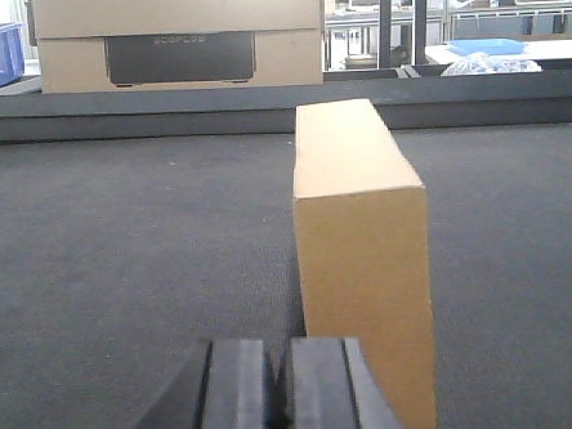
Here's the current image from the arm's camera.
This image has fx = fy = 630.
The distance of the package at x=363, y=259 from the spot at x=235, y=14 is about 0.828 metres.
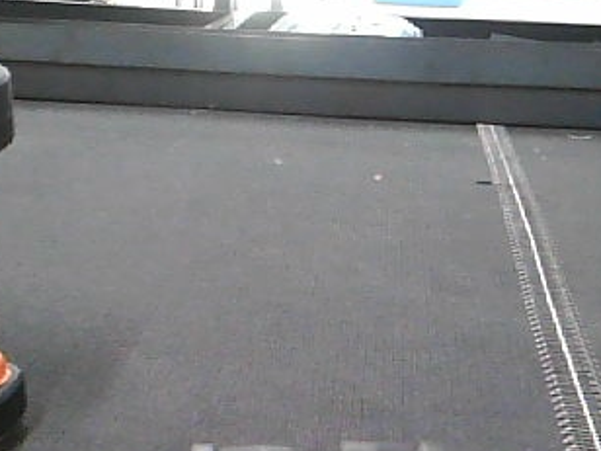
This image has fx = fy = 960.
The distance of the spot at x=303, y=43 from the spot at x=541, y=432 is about 0.612 metres.
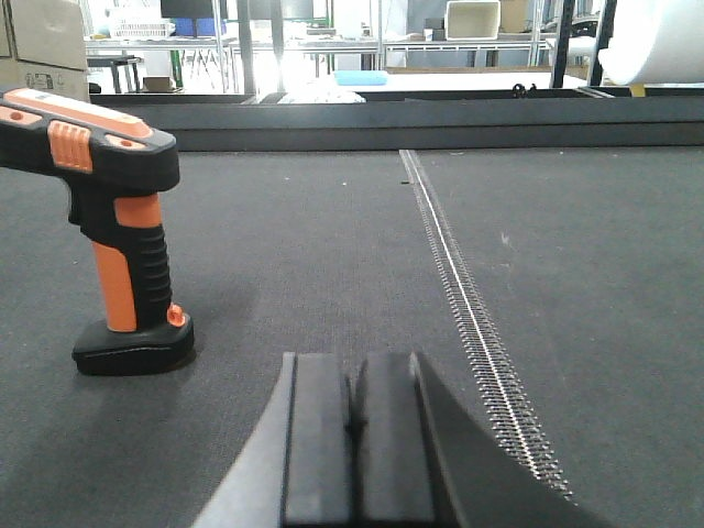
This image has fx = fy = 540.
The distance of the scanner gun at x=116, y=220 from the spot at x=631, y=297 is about 0.403 metres.
